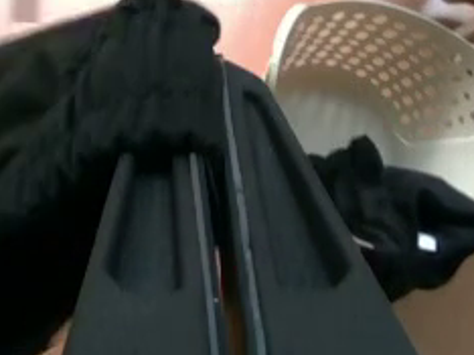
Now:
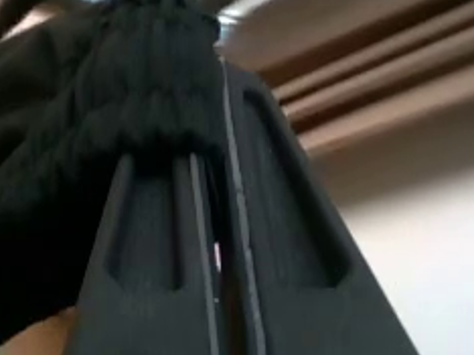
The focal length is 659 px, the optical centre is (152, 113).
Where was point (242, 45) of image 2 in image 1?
out of view
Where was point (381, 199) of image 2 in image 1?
out of view
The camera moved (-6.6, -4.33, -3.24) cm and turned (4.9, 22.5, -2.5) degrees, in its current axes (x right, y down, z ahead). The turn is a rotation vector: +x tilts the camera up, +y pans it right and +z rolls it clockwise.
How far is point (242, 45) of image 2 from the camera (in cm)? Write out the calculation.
In image 1: out of view, so can't triangulate
Depth ≈ 142.9 cm
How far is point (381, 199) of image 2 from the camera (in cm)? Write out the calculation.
In image 1: out of view, so can't triangulate
Depth ≈ 137.8 cm
